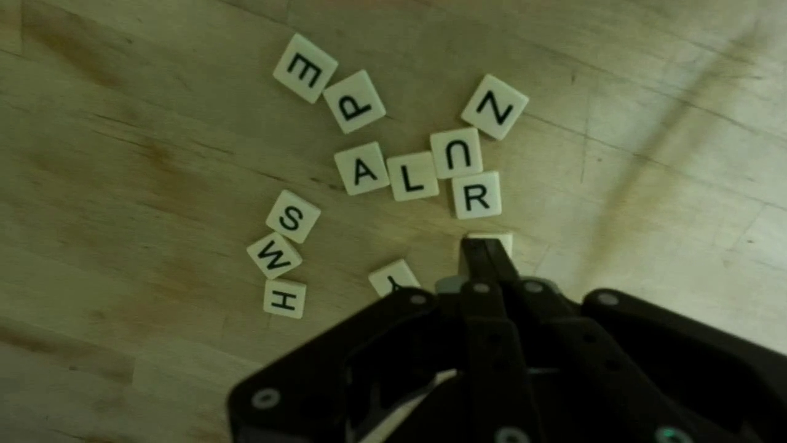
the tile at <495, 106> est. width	1.9 centimetres
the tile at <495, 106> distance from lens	16.8 centimetres
